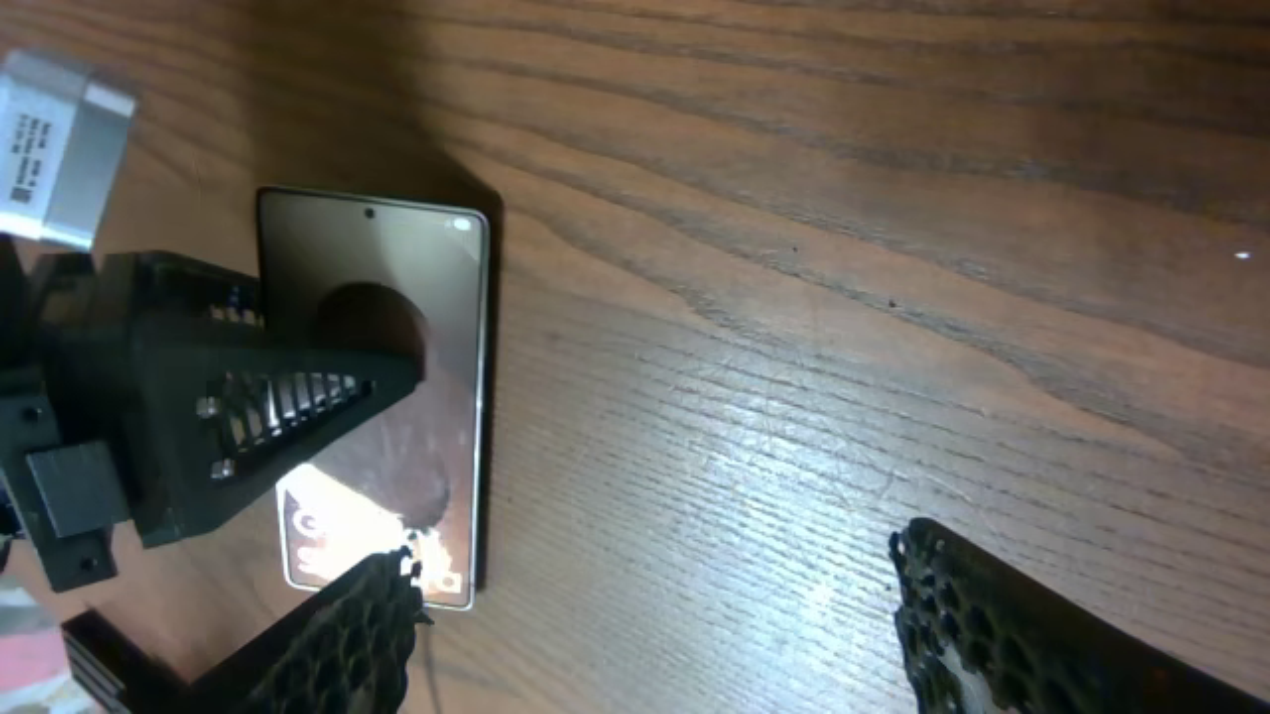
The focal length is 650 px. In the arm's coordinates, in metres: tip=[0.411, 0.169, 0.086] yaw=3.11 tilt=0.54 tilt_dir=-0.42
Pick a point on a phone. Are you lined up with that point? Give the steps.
Phone: at (381, 494)
Where the gripper would land: (802, 412)
Gap right in the picture ≈ -0.154 m
Gap up in the picture ≈ -0.055 m
Picture right, in the arm's axes = (cos(yaw), sin(yaw)) = (cos(3.11), sin(3.11)) = (-1.000, 0.032)
Picture up, in the arm's axes = (-sin(yaw), cos(yaw)) = (-0.032, -1.000)
Move = gap right * picture right + gap up * picture up = -0.154 * (-1.000, 0.032) + (-0.055) * (-0.032, -1.000) = (0.156, 0.050) m
Goal = tip + move = (0.411, 0.169) + (0.156, 0.050) = (0.567, 0.219) m
Distance to move = sqrt(0.156^2 + 0.050^2) = 0.164 m
Lined up (within 0.02 m)? 0.164 >= 0.02, so no
